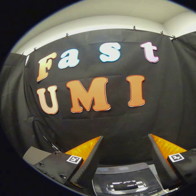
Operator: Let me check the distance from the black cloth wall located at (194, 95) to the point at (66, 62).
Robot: 1429 mm
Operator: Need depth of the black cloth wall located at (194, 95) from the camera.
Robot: 509 mm
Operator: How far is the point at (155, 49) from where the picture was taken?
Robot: 707 mm
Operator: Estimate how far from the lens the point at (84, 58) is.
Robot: 817 mm
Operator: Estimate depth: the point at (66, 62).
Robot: 845 mm
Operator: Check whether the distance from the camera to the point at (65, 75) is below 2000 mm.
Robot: yep
